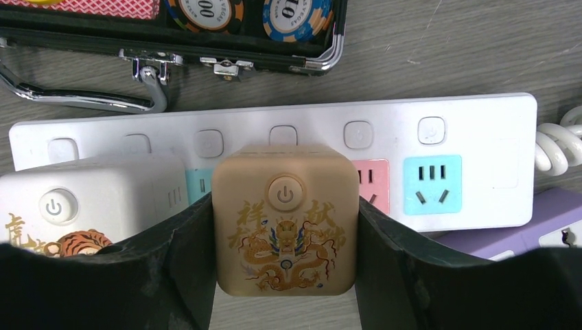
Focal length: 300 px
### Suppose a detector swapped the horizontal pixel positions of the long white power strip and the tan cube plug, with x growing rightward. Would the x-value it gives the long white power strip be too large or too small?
too small

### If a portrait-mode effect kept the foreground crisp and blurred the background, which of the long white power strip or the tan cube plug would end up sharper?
the tan cube plug

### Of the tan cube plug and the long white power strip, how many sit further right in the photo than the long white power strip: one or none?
none

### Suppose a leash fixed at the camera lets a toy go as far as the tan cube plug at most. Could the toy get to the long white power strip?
no

